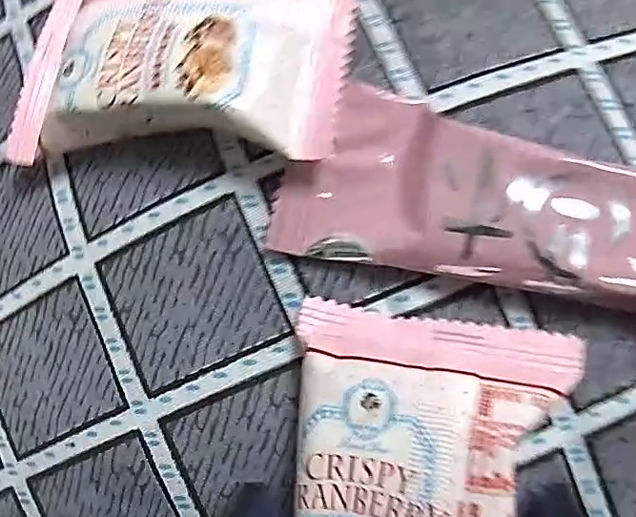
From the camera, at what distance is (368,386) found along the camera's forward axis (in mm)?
110

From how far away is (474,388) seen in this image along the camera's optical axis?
0.357 feet

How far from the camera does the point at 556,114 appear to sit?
12.1cm

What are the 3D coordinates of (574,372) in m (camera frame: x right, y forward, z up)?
(0.052, 0.110, -0.023)

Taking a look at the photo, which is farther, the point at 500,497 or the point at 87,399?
the point at 87,399

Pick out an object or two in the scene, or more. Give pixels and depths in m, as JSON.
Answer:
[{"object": "pink-and-white cranberry snack packet", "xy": [408, 511], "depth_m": 0.104}, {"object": "dark pink bar", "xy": [493, 221], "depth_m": 0.114}]

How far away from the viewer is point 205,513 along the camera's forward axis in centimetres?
11.9

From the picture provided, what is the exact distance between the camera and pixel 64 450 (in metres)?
0.125

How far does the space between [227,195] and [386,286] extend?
40 millimetres

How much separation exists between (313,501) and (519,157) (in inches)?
3.19

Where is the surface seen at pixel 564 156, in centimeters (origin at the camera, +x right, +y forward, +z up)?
(5.1, 11.4, 2.3)

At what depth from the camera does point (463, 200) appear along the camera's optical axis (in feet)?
0.380

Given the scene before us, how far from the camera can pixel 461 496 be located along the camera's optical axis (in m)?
0.104

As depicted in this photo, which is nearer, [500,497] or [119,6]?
[500,497]

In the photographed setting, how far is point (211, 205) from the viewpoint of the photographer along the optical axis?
0.128 metres

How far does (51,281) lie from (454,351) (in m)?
0.094

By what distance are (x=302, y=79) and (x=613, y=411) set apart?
97mm
